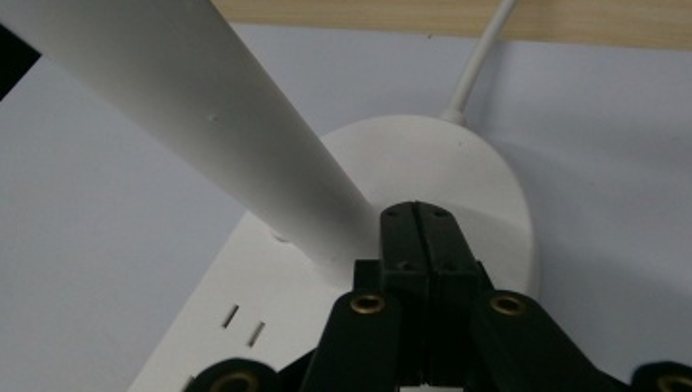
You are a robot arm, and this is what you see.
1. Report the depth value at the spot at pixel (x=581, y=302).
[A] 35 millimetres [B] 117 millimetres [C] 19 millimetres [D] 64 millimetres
B
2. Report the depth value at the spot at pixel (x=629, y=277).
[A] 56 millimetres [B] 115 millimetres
B
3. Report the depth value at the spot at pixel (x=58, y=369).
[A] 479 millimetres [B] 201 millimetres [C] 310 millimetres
B
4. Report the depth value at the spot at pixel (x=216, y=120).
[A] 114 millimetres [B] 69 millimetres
B
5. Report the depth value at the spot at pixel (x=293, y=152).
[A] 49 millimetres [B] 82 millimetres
B
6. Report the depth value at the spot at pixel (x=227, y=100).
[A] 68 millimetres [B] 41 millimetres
A
